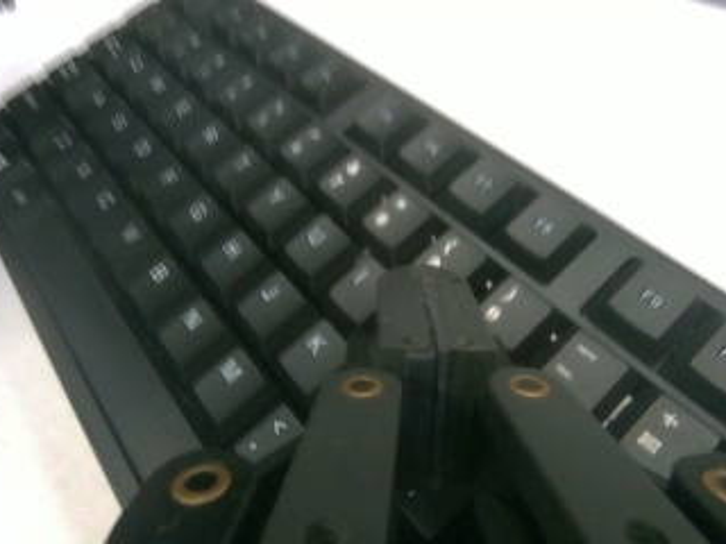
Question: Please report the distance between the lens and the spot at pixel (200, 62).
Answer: 17.7 centimeters or so.

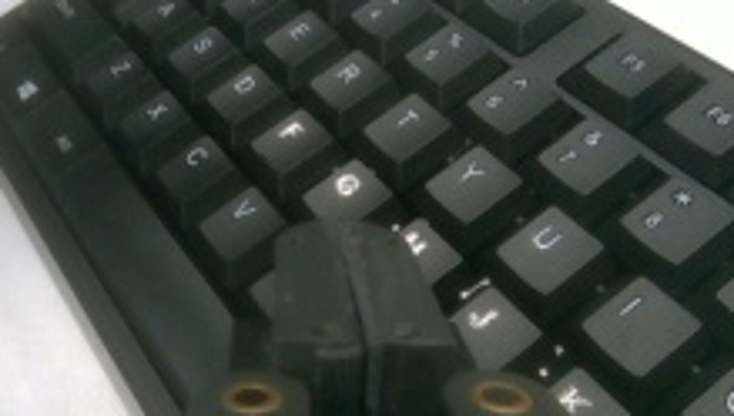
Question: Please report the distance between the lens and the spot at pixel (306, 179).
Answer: 14.8 centimeters or so.

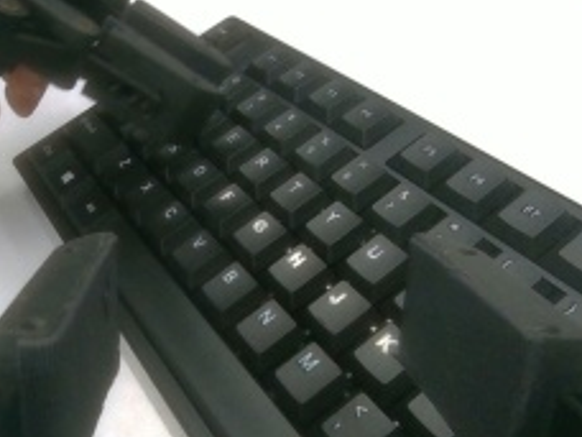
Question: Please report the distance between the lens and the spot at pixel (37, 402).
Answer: 6.4 centimeters or so.

